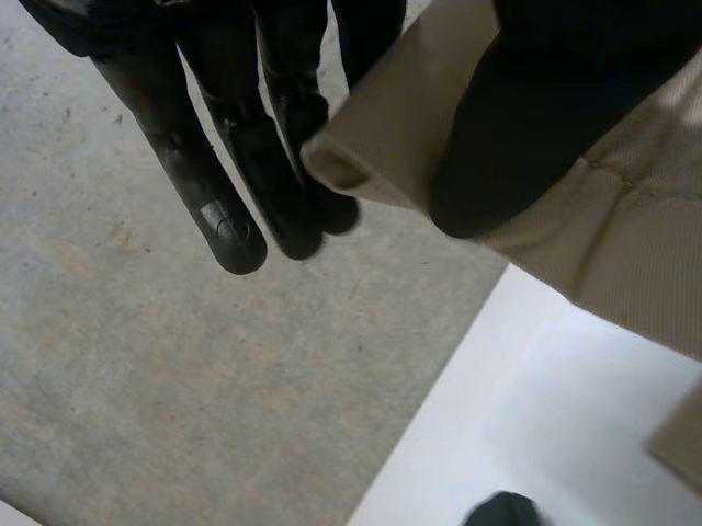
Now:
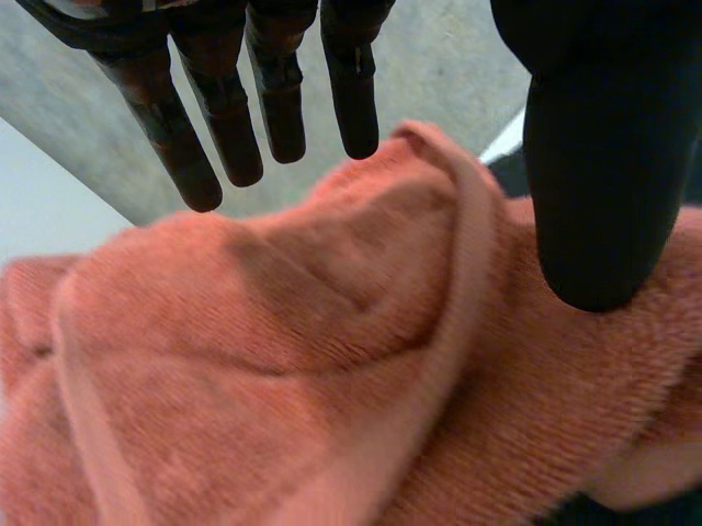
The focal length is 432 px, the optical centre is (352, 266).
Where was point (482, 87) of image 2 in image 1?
[402, 351]
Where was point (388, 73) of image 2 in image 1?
[310, 361]
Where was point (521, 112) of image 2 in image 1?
[446, 369]
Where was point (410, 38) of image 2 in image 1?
[324, 326]
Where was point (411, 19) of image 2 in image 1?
[322, 308]
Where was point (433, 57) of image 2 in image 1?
[349, 336]
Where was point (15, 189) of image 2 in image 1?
out of view
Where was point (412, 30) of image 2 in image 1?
[325, 317]
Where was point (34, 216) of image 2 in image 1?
out of view
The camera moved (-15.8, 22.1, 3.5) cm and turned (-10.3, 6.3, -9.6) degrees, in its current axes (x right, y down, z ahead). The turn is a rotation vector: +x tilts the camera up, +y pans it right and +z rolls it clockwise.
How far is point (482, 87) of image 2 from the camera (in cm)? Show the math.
Same point in image 1: (402, 351)
Lens distortion: small
Without the rotation = (402, 351) rotated by (10.3, -6.3, 9.6) degrees = (346, 275)
Parallax in y = 275 - 87 = 188 px
Pixels from centre = 275 - 266 = 9 px
Depth = (focal length · move down - pixels from centre · move ahead) / parallax = (432 · 22.1 - 9 · 3.5) / 188 = (9547.2 - 31.5) / 188 = 9515.7 / 188 = 50.6 cm
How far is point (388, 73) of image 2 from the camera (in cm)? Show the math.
Same point in image 1: (310, 361)
Lens distortion: small
Without the rotation = (310, 361) rotated by (10.3, -6.3, 9.6) degrees = (254, 271)
Parallax in y = 271 - 73 = 198 px
Pixels from centre = 271 - 266 = 5 px
Depth = (focal length · move down - pixels from centre · move ahead) / parallax = (432 · 22.1 - 5 · 3.5) / 198 = (9547.2 - 17.5) / 198 = 9529.7 / 198 = 48.1 cm
